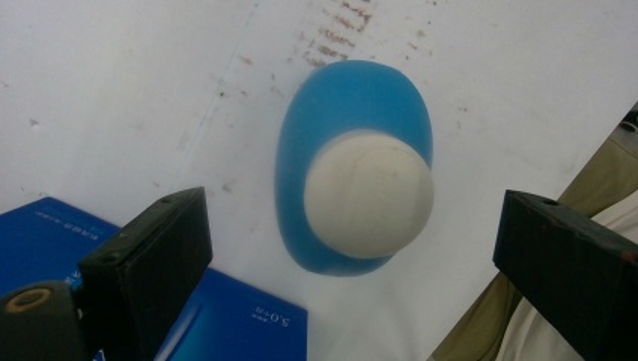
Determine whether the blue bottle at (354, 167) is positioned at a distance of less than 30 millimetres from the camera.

No

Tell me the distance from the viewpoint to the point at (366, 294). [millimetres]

304

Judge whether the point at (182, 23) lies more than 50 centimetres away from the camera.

No

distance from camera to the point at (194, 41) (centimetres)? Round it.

24

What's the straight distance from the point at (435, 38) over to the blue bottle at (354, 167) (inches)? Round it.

9

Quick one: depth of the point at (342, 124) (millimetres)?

89

